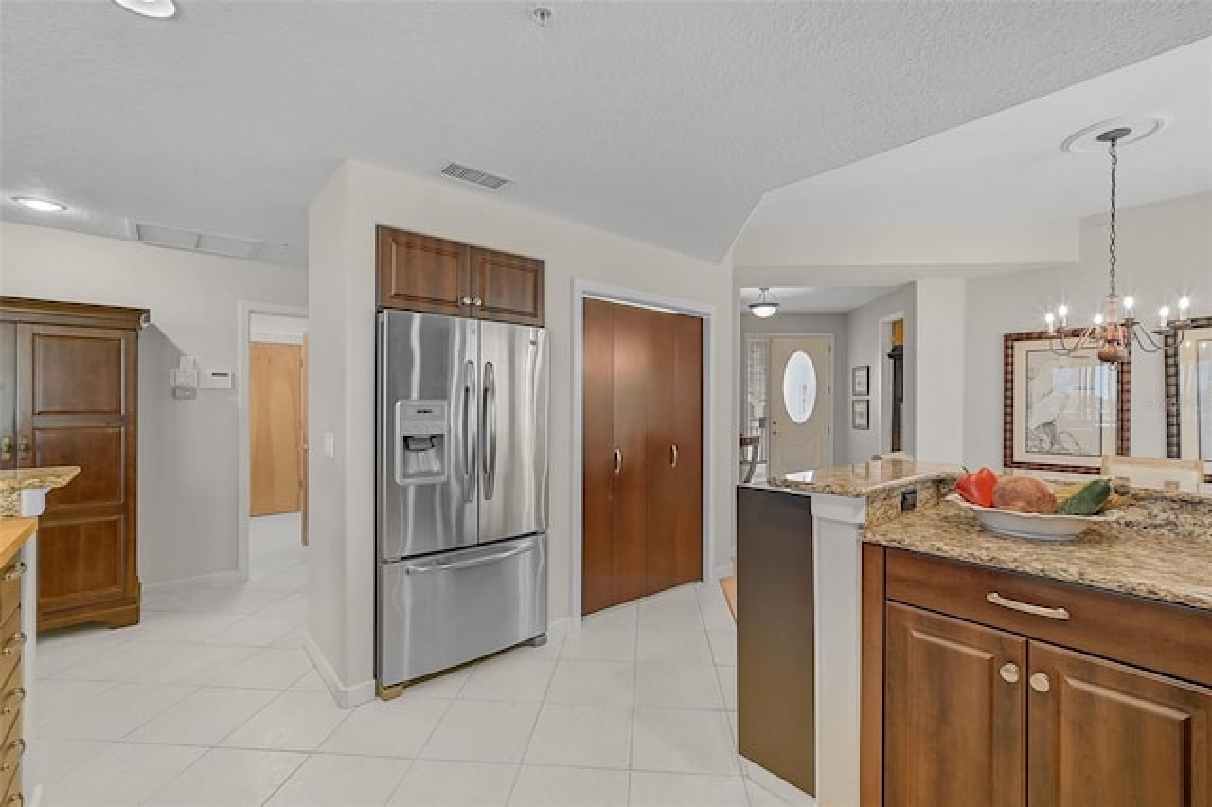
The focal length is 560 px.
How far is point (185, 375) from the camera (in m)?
3.88
